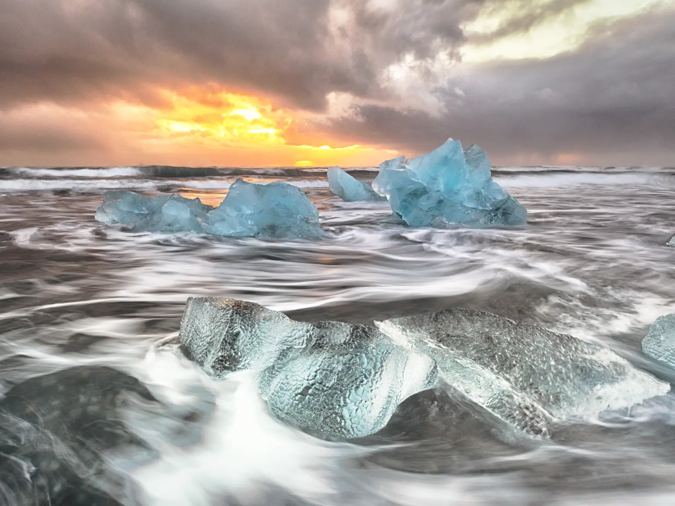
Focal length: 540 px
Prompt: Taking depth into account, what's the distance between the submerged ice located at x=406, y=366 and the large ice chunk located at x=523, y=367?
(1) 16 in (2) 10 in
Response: (2)

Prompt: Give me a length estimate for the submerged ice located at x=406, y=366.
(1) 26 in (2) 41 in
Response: (2)

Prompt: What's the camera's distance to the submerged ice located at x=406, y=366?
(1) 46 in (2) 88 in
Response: (1)

